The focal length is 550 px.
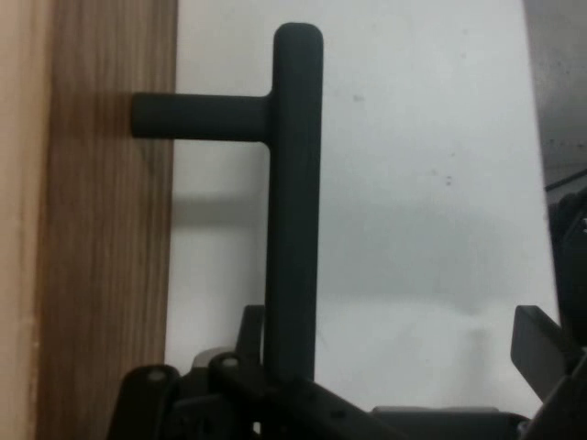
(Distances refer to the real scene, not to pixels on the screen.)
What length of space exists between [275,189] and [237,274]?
105 millimetres

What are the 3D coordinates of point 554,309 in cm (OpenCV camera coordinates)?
(10.5, 3.7, 22.7)

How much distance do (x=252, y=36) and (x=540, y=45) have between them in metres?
0.734

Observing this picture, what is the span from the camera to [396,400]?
22.6 centimetres

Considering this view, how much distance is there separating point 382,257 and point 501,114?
77mm

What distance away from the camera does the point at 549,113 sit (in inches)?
32.57

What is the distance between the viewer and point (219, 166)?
0.234 metres

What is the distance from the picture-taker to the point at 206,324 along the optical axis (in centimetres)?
22.9

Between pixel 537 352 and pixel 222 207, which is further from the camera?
pixel 222 207

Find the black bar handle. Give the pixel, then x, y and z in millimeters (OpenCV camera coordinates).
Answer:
(293,202), at (0, -4, 131)

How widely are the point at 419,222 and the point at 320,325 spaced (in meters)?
0.060

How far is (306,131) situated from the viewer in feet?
0.437

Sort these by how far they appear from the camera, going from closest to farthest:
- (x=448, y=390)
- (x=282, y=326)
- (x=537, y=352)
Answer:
(x=282, y=326) → (x=537, y=352) → (x=448, y=390)

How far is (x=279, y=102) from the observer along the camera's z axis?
0.441ft

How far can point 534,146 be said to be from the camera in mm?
231

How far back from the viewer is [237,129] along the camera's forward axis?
0.141m

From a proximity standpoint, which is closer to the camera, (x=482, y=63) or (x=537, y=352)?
(x=537, y=352)

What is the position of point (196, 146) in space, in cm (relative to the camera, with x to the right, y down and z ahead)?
(-4.1, -3.1, 23.5)
